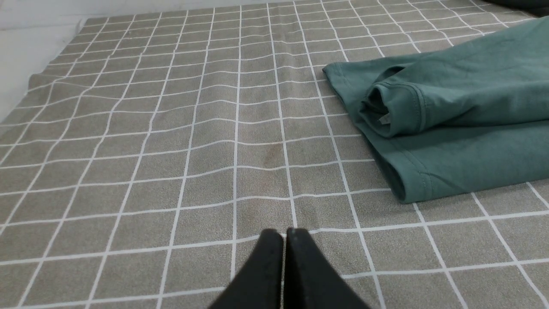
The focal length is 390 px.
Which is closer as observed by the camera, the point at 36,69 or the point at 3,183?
the point at 3,183

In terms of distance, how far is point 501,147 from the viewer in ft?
0.990

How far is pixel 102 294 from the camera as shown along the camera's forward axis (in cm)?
26.1

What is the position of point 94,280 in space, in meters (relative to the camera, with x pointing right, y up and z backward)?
(-0.127, -0.084, -0.270)

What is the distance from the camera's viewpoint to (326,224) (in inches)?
11.36

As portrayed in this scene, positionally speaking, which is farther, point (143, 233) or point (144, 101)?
point (144, 101)

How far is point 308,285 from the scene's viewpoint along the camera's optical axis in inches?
3.24

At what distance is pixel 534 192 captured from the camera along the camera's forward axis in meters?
0.296

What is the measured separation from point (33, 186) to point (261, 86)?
257 millimetres

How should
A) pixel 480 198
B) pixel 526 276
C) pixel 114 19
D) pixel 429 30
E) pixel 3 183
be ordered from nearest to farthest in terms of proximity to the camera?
pixel 526 276
pixel 480 198
pixel 3 183
pixel 429 30
pixel 114 19

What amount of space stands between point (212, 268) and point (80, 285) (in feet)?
0.298

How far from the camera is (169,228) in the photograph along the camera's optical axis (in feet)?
0.988

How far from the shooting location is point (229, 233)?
0.292m

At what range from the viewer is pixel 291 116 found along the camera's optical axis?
0.405 meters

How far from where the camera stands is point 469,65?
1.256ft

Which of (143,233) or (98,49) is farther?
(98,49)

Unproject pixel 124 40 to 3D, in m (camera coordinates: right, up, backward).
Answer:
(-0.243, 0.189, -0.618)

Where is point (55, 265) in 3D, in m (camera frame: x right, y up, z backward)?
(-0.161, -0.077, -0.283)

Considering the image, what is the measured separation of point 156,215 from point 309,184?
0.127m

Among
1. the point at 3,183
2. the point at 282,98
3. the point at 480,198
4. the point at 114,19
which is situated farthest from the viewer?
the point at 114,19

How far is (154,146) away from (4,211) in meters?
0.136

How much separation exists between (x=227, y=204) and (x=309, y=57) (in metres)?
0.278

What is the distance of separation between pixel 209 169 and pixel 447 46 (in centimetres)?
35.5
